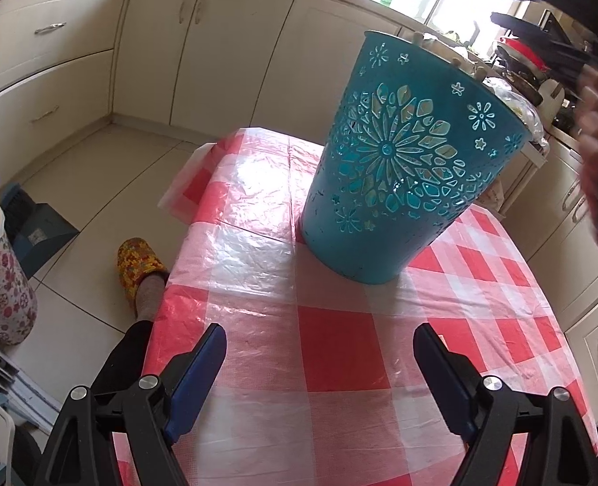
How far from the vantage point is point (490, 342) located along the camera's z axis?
0.203m

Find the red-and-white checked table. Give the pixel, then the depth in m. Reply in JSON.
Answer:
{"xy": [320, 365], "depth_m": 0.145}

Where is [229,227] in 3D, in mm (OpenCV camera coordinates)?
(-52, -12, 199)

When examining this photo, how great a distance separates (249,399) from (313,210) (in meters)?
0.137

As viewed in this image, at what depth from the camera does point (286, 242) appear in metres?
0.209

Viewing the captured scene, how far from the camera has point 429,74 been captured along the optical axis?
103 millimetres

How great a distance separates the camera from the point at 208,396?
11.1 cm

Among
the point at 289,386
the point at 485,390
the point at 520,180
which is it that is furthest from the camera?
the point at 520,180

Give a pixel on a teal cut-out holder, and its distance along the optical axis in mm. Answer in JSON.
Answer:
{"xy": [402, 166], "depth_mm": 137}

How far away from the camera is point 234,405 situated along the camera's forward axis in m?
0.112

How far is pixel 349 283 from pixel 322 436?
0.114 metres

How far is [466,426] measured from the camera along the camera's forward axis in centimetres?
5.5

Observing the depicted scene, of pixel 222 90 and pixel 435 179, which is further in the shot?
pixel 222 90

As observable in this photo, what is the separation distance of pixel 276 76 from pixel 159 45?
543 mm

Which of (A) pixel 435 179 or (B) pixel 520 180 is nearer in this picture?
(A) pixel 435 179

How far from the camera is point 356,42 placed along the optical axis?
0.735 meters

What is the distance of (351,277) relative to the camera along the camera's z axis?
0.202 m

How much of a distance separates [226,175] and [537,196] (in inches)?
44.80

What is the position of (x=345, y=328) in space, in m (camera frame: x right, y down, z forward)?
(0.030, 0.056, 0.170)
